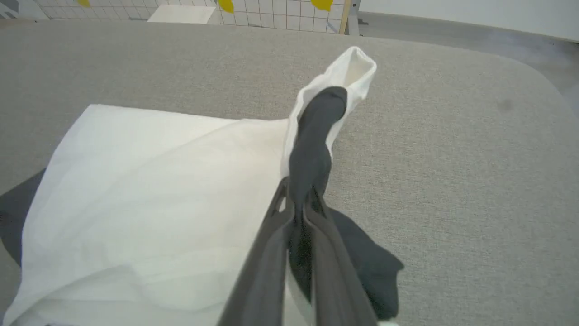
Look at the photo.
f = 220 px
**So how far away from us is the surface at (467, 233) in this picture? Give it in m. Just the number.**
0.190

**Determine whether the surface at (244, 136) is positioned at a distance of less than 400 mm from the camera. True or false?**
true

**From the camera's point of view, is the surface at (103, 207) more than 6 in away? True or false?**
true

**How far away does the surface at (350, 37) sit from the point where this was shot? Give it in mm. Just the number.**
344

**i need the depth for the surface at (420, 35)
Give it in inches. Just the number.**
36.8

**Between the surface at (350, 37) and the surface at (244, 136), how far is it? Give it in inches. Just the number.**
9.9

